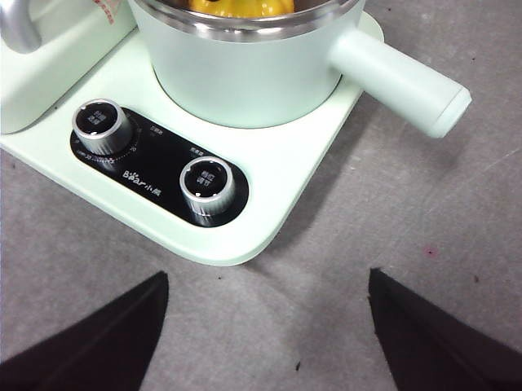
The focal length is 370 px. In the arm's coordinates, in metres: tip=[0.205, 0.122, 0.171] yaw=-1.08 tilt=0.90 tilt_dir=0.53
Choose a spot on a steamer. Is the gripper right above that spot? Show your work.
Steamer: pixel (237, 77)
Where the gripper would land: (275, 347)
Gap right in the image ~ -0.022 m
Gap up in the image ~ 0.135 m
Image right, in the arm's axes = (cos(yaw), sin(yaw)) = (cos(-1.08), sin(-1.08)) = (0.471, -0.882)
Image up, in the arm's axes = (-sin(yaw), cos(yaw)) = (0.882, 0.471)
Move = gap right * image right + gap up * image up = -0.022 * (0.471, -0.882) + 0.135 * (0.882, 0.471) = (0.109, 0.083) m
Target = tip + move = (0.205, 0.122) + (0.109, 0.083) = (0.314, 0.205) m
Length of the move = sqrt(0.109**2 + 0.083**2) = 0.137 m
Lined up (within 0.02 m)? 0.137 >= 0.02, so no
